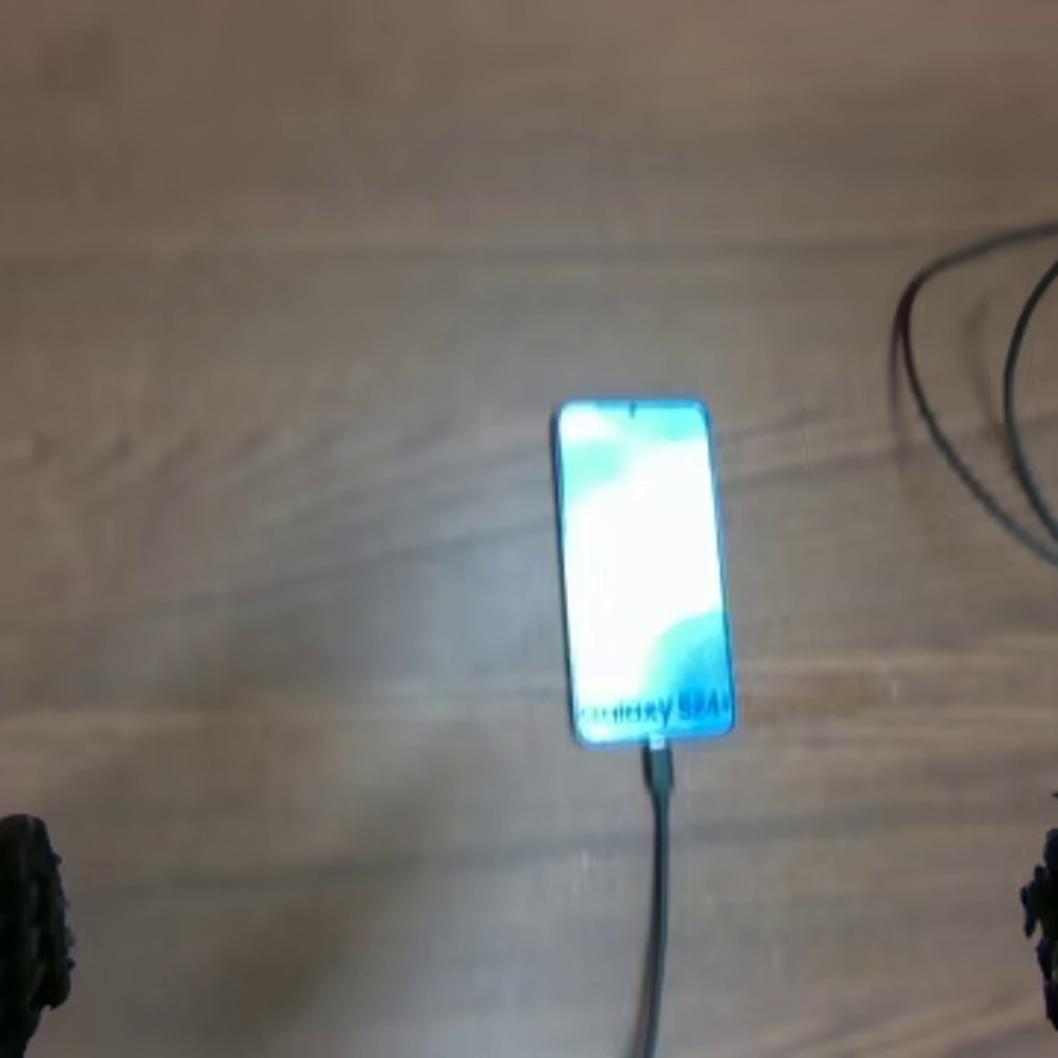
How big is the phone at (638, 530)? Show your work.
Actual span ~ 15.9 cm
Edge pixels: (627, 399), (656, 739)
Span in pixels = sqrt((656 - 627)**2 + (739 - 399)**2) = 341 px
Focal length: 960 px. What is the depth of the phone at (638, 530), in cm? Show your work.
Distance = focal length * actual span / span in pixels = 960 * 15.9 / 341 = 44.8 cm
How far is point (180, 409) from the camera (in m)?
0.44
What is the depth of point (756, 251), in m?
0.49
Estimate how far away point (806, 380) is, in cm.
48.1
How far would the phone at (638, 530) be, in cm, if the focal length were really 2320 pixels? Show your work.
Distance = focal length * actual span / span in pixels = 2320 * 15.9 / 341 = 108.2 cm
